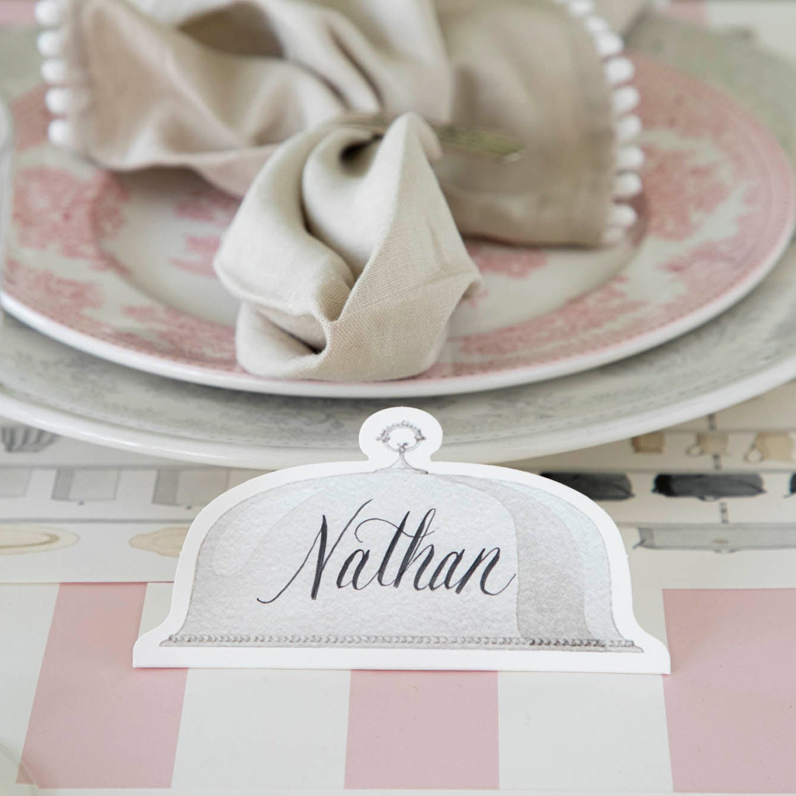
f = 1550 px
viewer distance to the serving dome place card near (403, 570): 350 mm
